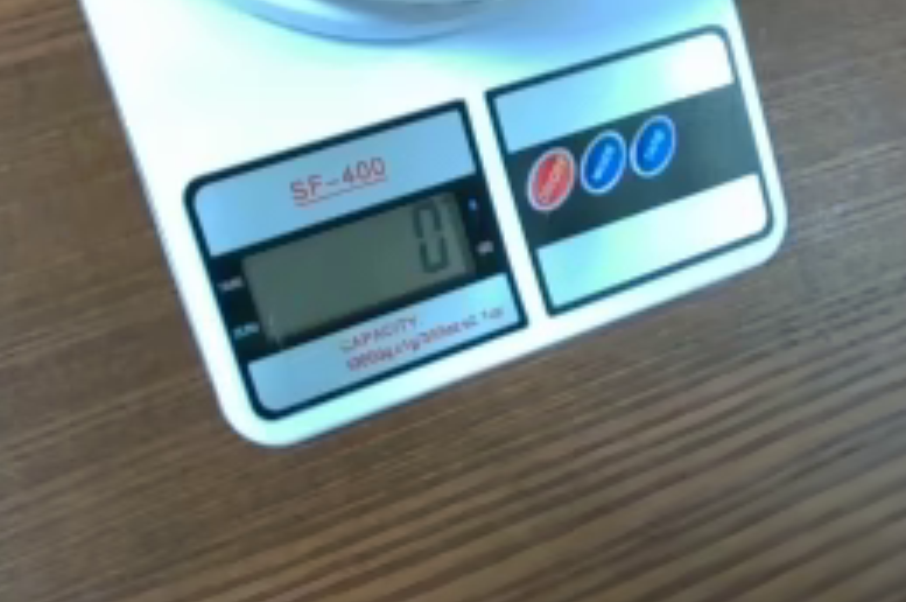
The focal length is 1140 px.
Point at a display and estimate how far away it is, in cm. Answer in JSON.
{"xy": [365, 267], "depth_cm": 25.6}
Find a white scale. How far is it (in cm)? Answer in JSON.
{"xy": [442, 197], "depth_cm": 26.2}
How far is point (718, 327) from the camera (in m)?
0.303
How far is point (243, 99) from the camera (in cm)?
24.5
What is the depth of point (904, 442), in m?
0.318
